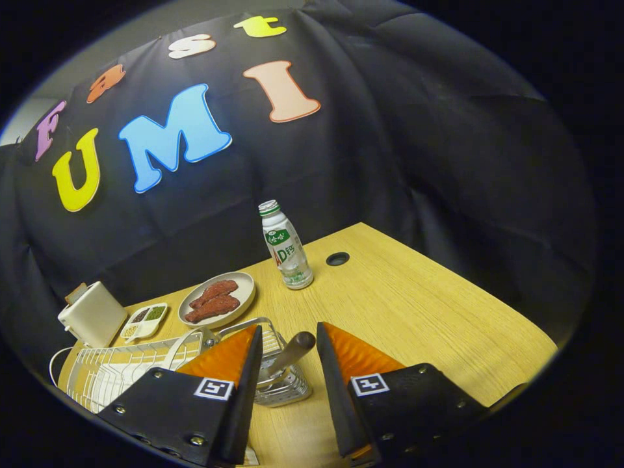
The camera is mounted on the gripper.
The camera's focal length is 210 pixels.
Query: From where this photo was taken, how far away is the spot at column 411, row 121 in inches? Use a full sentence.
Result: In this image, the depth of the spot at column 411, row 121 is roughly 20.2in.
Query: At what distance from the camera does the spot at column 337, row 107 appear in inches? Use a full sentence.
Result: As far as I can tell, the spot at column 337, row 107 is 21.7in from the camera.
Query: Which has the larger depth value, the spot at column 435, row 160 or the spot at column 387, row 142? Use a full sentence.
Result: Of the spot at column 435, row 160 and the spot at column 387, row 142, the one farther from the camera is the spot at column 387, row 142.
